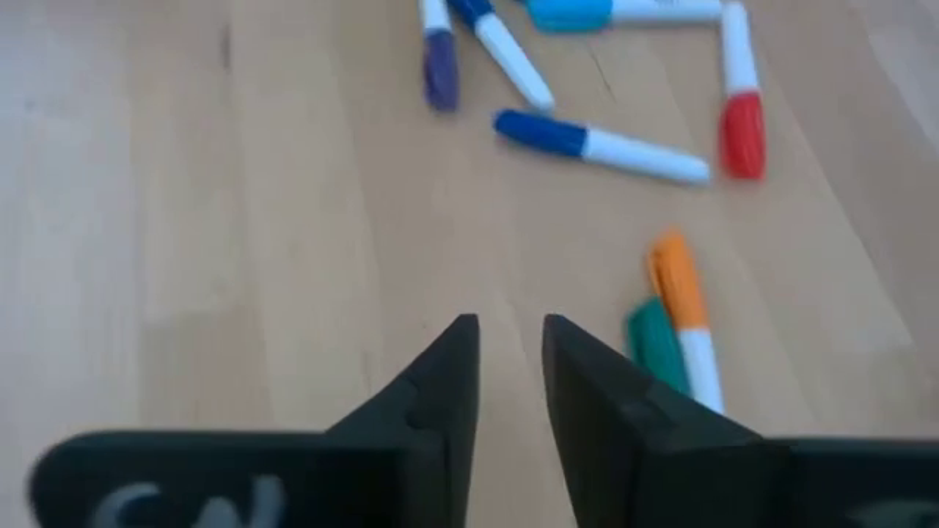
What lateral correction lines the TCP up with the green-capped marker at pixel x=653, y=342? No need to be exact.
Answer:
56 mm right to line up with the green-capped marker at pixel x=653, y=342.
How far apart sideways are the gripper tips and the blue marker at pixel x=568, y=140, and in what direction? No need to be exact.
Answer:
For the blue marker at pixel x=568, y=140: 31 mm right.
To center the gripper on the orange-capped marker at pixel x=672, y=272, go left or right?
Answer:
My answer: right.
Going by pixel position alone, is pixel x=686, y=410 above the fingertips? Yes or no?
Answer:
No.
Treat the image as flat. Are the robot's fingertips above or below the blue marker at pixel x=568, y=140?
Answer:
The robot's fingertips appear below the blue marker at pixel x=568, y=140 in the image.
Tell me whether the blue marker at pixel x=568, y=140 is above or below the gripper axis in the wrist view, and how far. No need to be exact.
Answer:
35 mm up relative to the gripper axis.
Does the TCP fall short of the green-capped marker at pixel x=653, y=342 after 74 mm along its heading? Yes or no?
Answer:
no
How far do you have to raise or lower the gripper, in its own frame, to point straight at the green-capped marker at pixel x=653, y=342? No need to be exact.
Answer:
The TCP, moving up or down in the end effector's frame to center on the green-capped marker at pixel x=653, y=342, needs to go 30 mm down.
